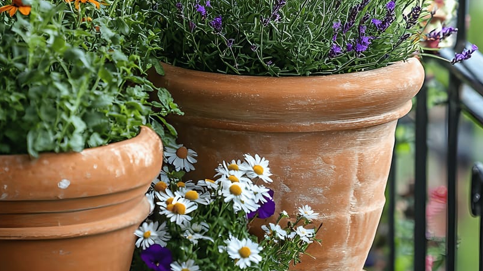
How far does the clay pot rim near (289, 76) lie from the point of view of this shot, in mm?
about 1488 mm
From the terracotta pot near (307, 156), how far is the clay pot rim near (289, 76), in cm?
about 8.9 cm
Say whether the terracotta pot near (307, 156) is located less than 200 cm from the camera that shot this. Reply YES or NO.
YES
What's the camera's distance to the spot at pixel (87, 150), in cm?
about 133.7 cm
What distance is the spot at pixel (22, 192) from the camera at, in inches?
about 51.3 in
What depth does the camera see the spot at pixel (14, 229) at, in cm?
about 130.9 cm
